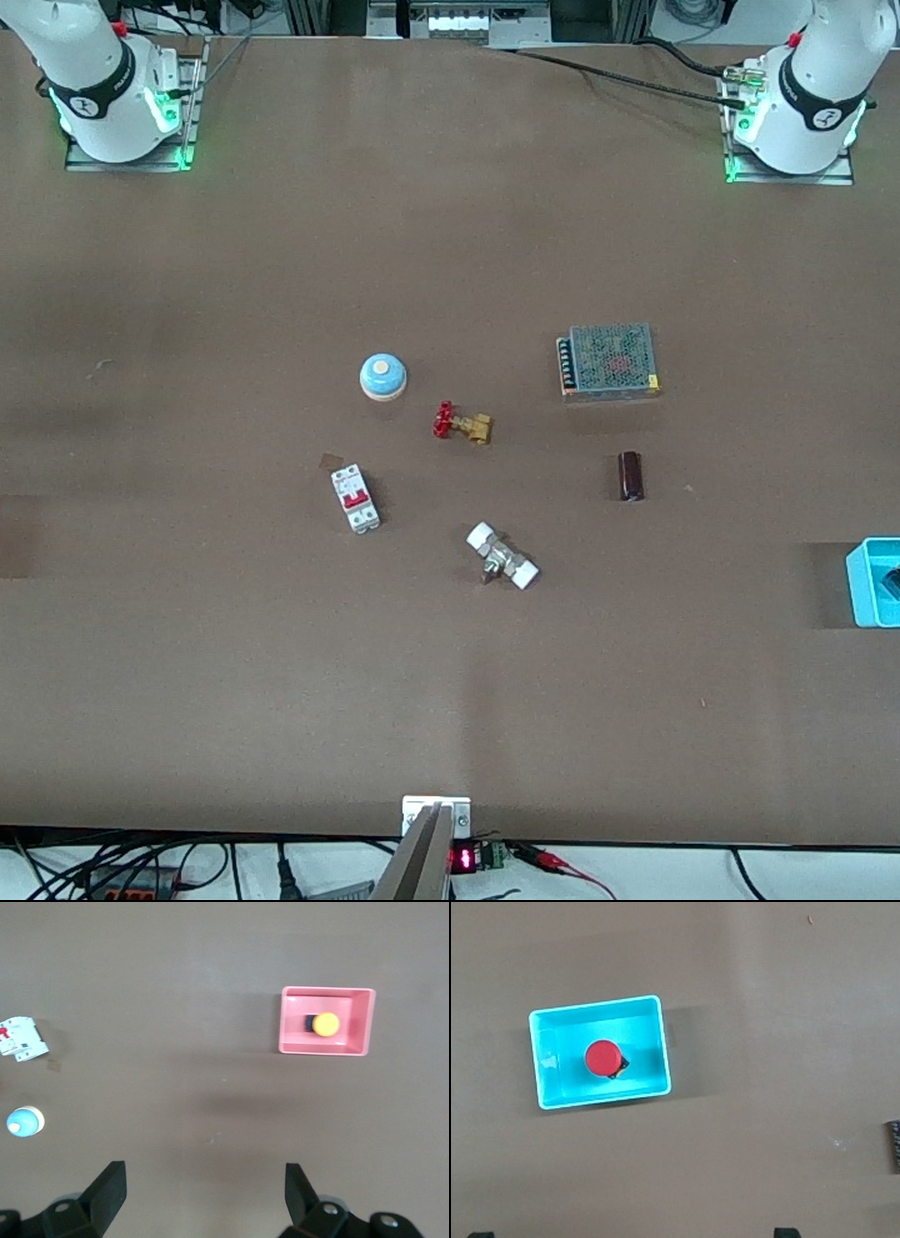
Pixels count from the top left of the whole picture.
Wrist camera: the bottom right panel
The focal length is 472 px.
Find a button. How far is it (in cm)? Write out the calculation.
Position in the image: (600, 1059)
Opposite edges: (591, 1044), (618, 1075)
Size in pixels = √((618 − 591)² + (1075 − 1044)²) = 41 px
True size ≈ 4.4 cm
Distance = focal length × true size / size in pixels = 472 × 4.4 / 41 = 50.7 cm
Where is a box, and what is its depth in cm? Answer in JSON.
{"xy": [645, 1066], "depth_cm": 57.8}
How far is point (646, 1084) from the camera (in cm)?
57.7
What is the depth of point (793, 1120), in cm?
56.9
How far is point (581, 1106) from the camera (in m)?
0.577
